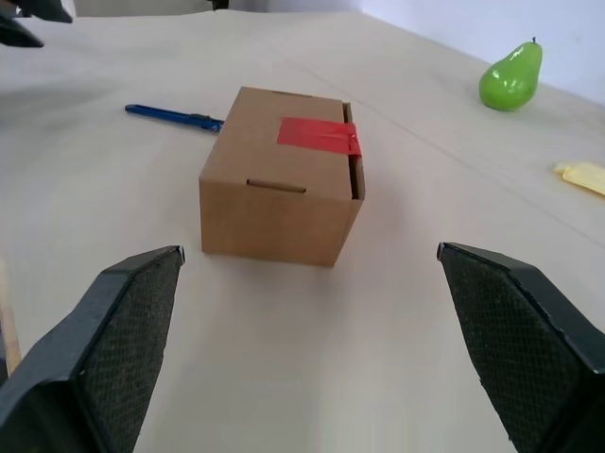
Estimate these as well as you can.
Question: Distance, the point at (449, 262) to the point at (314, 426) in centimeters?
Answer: around 11.4 cm

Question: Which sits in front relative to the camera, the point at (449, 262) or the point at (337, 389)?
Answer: the point at (449, 262)

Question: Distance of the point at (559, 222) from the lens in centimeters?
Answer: around 31.9 cm

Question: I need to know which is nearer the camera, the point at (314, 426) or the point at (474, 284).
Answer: the point at (474, 284)

